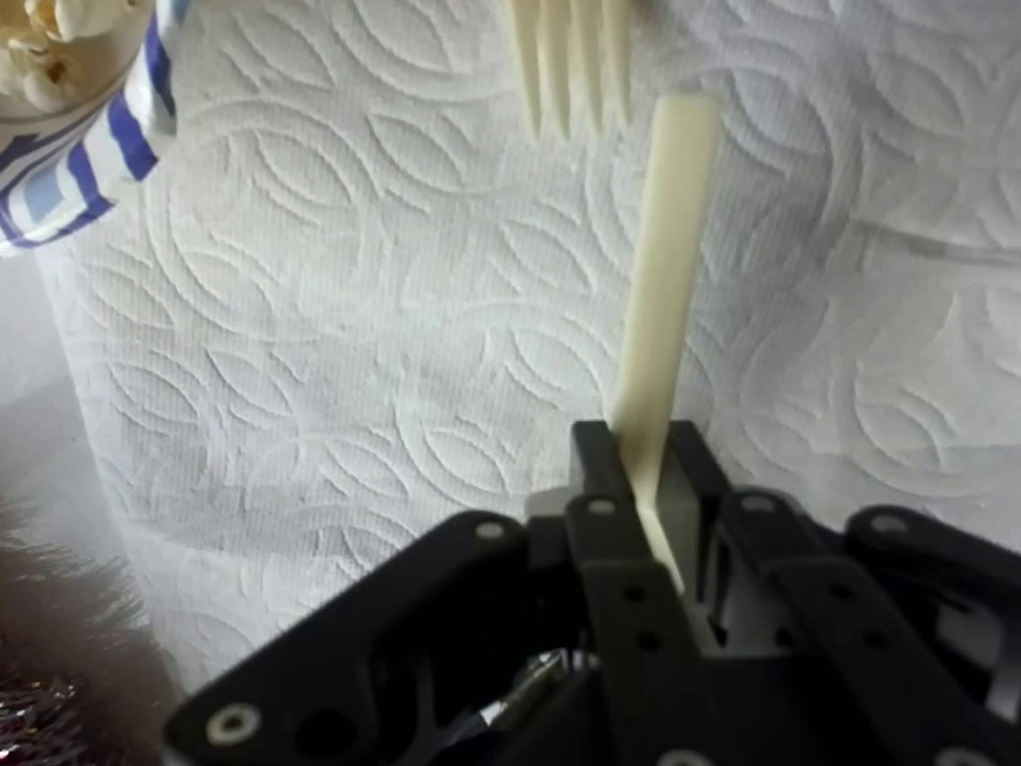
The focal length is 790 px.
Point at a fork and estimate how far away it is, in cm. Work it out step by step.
Position in the image: (540, 23)
Endpoints: (518, 63), (628, 63)
Span in pixels = 628 - 518 = 110 px
Real span ≈ 2.3 cm
Distance = focal length × real span / span in pixels = 790 × 2.3 / 110 = 16.5 cm
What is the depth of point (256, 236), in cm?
19.1
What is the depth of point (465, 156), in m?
0.178
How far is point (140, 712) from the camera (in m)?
0.251
